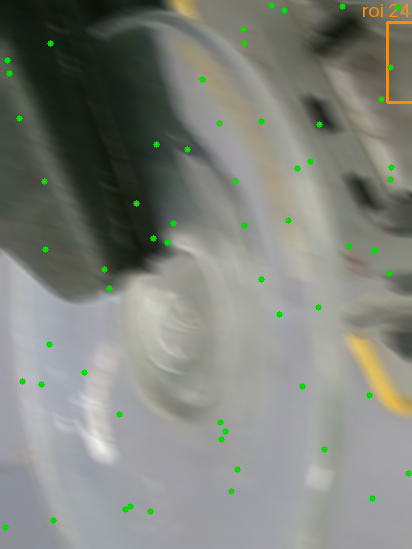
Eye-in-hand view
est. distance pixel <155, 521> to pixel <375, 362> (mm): 313
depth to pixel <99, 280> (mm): 91
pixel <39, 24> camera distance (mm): 86
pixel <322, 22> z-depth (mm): 663
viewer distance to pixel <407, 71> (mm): 614
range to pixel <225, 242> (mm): 88
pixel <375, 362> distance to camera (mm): 402
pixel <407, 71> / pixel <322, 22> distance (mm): 95
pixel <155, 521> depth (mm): 103
